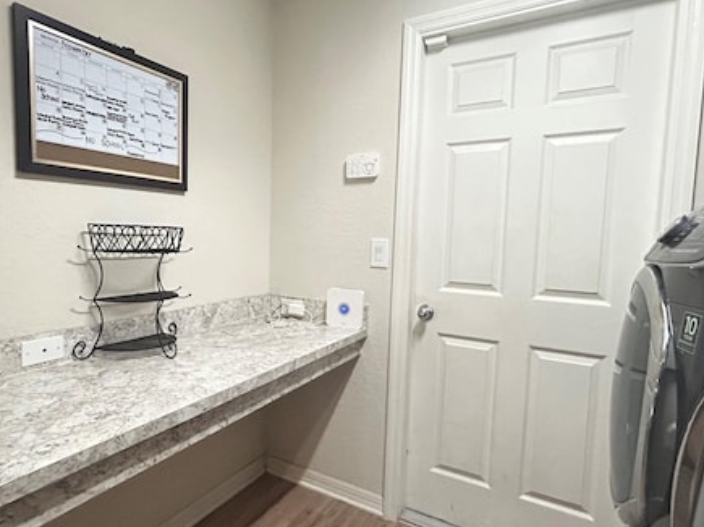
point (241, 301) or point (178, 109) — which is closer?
point (178, 109)

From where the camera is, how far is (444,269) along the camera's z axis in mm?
1858

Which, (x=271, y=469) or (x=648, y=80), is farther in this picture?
(x=271, y=469)

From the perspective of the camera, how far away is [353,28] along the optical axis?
193cm

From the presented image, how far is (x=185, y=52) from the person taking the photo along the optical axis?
65.6 inches

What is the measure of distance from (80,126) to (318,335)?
115cm

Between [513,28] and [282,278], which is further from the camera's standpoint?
[282,278]

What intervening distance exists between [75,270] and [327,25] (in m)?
1.52

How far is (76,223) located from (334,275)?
3.56 ft

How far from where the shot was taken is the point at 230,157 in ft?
6.28

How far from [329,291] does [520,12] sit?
4.34 feet

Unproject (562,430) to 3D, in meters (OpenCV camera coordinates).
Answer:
(0.78, 0.63, 1.70)

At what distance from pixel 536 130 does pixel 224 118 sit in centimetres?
127

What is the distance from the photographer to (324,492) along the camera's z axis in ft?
6.82

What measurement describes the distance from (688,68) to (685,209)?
43cm

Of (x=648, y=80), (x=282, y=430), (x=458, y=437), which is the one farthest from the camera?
(x=282, y=430)

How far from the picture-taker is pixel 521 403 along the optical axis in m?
1.76

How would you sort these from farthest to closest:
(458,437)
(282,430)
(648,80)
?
(282,430) > (458,437) > (648,80)

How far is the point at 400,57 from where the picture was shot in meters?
1.85

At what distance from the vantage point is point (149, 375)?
3.90 feet

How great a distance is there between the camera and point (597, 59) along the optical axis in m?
1.60

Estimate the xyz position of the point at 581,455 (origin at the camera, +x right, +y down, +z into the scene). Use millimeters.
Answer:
(831, 708, 1667)

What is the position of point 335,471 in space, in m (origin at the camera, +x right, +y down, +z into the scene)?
(-0.09, 1.00, 2.06)
